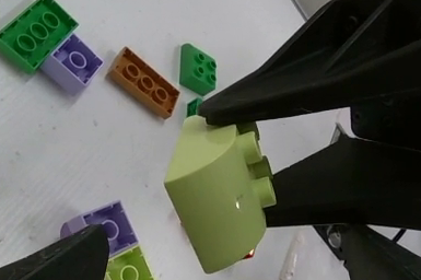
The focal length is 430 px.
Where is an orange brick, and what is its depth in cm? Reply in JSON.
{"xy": [141, 82], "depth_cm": 37.0}
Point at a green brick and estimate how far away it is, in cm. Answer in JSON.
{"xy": [35, 30], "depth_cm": 31.3}
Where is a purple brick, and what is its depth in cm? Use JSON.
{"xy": [72, 63], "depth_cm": 31.1}
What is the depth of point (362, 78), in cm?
12.1
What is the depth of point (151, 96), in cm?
38.1
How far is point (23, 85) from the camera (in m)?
0.30
